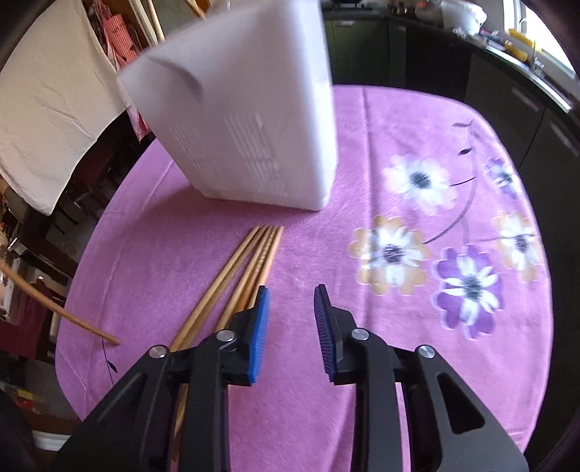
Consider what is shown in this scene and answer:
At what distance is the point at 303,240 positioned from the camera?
175 mm

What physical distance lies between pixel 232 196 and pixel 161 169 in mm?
175

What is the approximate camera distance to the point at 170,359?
6.6cm

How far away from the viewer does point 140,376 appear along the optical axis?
0.053 meters

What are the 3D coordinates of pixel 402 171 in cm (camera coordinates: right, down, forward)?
(11.0, -6.6, 18.8)

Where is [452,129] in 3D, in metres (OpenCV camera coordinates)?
(0.216, -0.145, 0.208)

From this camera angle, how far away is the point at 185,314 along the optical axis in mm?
163

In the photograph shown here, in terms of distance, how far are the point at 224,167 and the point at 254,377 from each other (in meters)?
0.147

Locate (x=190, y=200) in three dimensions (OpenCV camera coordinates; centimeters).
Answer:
(-10.9, -4.3, 22.9)

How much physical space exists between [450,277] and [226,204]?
0.209 metres

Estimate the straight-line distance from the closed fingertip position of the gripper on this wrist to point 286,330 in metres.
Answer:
0.029

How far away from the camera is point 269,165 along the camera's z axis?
0.147 meters

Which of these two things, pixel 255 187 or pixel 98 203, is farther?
pixel 98 203

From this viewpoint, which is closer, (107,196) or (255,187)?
(255,187)

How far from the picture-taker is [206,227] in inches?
8.05

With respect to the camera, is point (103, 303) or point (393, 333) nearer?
point (393, 333)

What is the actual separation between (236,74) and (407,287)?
0.167 m

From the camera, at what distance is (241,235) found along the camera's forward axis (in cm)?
19.1

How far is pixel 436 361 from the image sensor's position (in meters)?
0.059

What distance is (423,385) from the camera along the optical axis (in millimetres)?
52

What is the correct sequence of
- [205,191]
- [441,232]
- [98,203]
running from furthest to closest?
[98,203] → [205,191] → [441,232]

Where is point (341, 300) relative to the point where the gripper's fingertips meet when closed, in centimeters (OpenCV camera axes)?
(3.5, 0.5, 1.6)

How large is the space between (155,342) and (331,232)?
0.587ft

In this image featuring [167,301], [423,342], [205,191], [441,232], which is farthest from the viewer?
[205,191]

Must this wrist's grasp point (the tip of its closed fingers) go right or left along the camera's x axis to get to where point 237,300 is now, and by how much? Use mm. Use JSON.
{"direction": "left", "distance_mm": 39}

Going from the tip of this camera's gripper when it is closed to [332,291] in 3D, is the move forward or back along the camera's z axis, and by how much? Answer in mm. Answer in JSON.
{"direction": "forward", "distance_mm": 21}

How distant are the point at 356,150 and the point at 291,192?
99mm
